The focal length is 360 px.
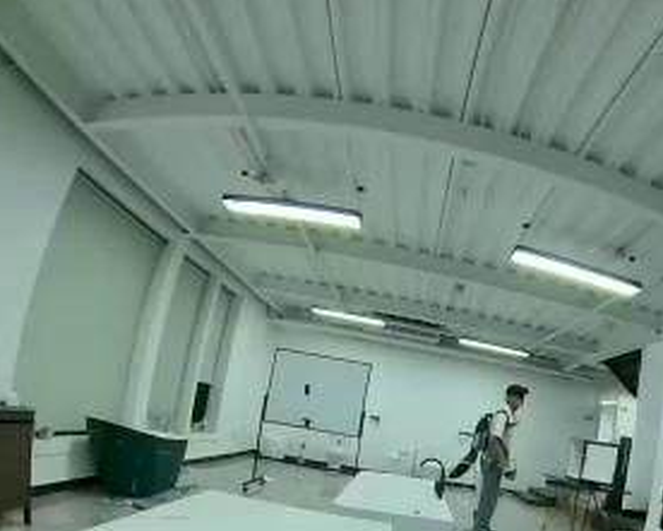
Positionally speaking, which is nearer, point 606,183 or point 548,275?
point 606,183

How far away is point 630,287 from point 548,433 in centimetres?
262.7

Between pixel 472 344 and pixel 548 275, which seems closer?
pixel 548 275

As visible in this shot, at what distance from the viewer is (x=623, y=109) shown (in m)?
1.597

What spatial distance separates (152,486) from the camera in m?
3.095

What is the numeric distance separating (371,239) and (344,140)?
1480mm

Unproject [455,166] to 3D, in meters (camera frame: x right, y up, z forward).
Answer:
(0.826, 0.739, 2.608)

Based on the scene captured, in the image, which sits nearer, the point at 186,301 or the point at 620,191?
the point at 620,191

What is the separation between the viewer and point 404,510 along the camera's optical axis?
6.083 feet

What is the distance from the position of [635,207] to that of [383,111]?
1675 millimetres

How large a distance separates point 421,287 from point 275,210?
7.644ft

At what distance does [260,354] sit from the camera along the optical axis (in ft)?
20.120

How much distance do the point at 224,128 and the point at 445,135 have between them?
169.0 cm

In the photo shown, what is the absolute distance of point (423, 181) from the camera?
2.900 m

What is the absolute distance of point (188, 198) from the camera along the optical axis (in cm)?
427.0

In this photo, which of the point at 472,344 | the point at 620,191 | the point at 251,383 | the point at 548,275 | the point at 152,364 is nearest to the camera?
the point at 620,191

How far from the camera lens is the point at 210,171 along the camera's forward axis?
3674 millimetres

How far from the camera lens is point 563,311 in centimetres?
396.6

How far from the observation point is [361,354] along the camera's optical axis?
524.0 cm

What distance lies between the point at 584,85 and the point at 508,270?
2391 mm

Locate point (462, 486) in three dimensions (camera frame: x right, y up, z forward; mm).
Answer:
(1809, -3292, 4524)

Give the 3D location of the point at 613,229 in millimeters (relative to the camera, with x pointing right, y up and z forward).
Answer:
(2150, 460, 2409)

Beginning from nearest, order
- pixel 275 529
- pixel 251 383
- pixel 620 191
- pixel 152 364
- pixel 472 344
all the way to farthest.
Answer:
1. pixel 275 529
2. pixel 620 191
3. pixel 152 364
4. pixel 472 344
5. pixel 251 383
